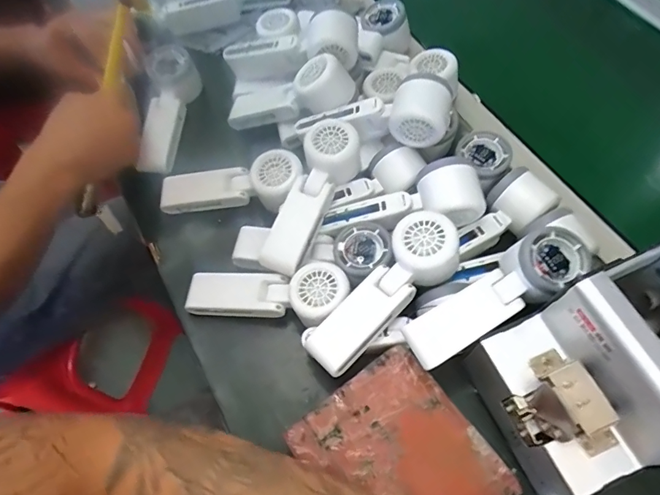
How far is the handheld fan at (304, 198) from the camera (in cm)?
44.7
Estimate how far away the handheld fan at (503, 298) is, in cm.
37.8
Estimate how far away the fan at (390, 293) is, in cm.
38.8
